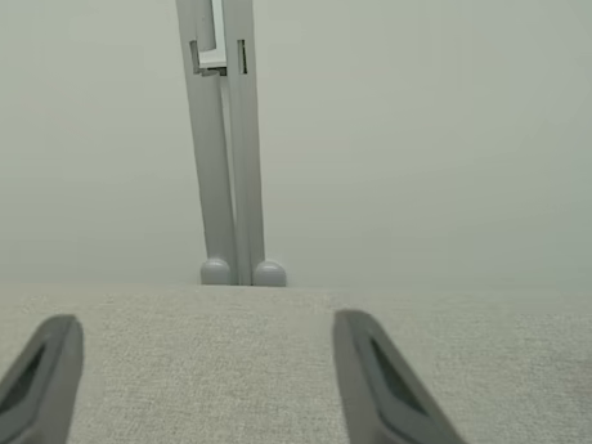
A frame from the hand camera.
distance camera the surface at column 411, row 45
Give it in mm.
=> About 665 mm.
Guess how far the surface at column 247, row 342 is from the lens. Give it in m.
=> About 0.405 m.
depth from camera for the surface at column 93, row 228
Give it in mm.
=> About 796 mm.
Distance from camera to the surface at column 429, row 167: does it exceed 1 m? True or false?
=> False.
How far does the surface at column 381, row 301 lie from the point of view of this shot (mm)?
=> About 460 mm.
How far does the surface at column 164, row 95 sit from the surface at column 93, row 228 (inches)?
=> About 8.0 in.
